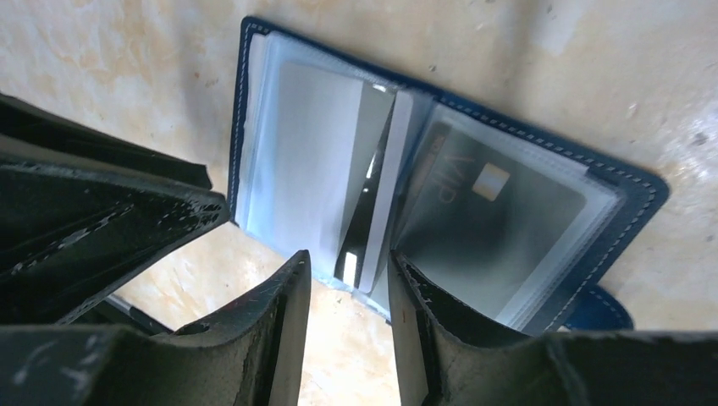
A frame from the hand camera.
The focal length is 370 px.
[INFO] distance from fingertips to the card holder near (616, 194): 0.09 meters
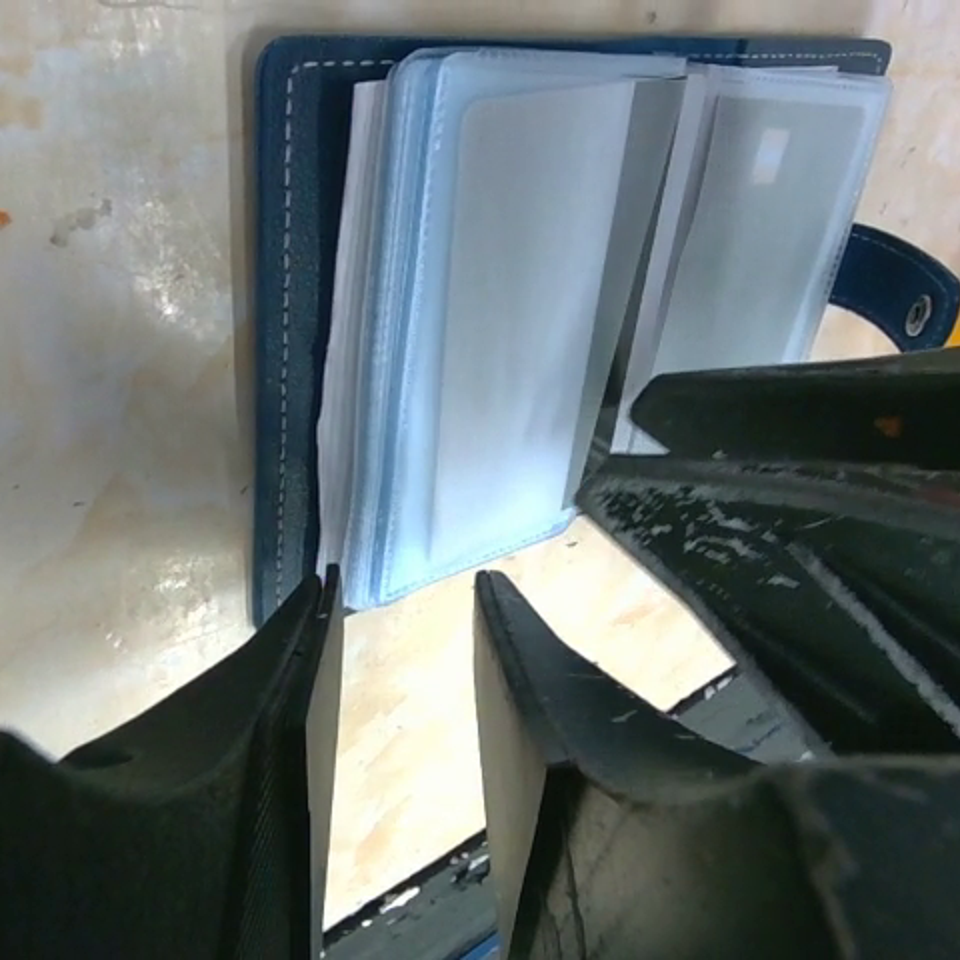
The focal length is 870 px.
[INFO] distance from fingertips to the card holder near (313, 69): 0.08 meters
